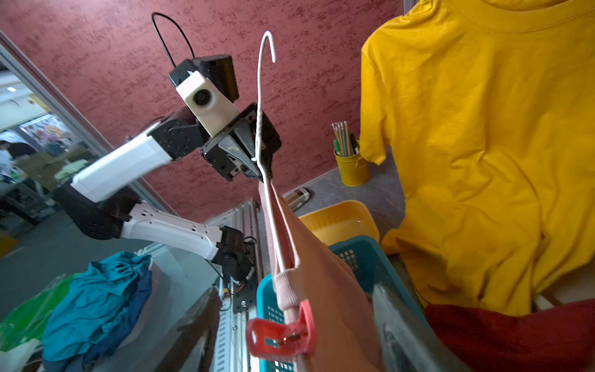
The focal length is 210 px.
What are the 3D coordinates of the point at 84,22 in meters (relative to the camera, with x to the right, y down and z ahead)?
(-0.502, -0.355, 0.497)

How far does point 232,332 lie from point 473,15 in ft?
2.31

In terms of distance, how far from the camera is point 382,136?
454 mm

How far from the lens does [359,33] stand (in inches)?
25.54

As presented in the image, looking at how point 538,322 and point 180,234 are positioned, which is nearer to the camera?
point 538,322

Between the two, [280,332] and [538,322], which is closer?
[280,332]

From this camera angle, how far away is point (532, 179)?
35.6 cm

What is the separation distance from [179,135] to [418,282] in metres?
0.52

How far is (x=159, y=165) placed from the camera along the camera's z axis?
0.36m

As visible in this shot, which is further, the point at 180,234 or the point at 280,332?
the point at 180,234

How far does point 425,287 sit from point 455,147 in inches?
10.36

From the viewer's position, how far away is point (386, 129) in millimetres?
443

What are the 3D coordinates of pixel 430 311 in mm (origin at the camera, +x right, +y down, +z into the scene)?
(236, 208, 359)

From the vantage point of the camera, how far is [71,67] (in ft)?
1.74

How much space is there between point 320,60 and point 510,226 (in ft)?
1.98

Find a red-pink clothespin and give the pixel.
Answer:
[279,334]

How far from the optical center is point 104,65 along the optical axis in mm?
544

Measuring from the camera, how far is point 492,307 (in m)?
0.33
